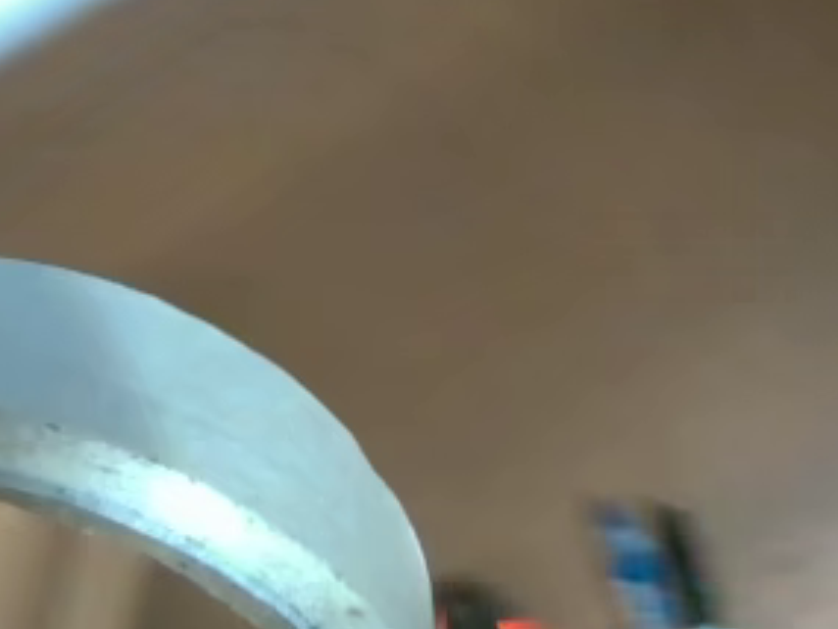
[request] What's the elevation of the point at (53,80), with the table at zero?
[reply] 0 inches
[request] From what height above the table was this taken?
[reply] 17 inches
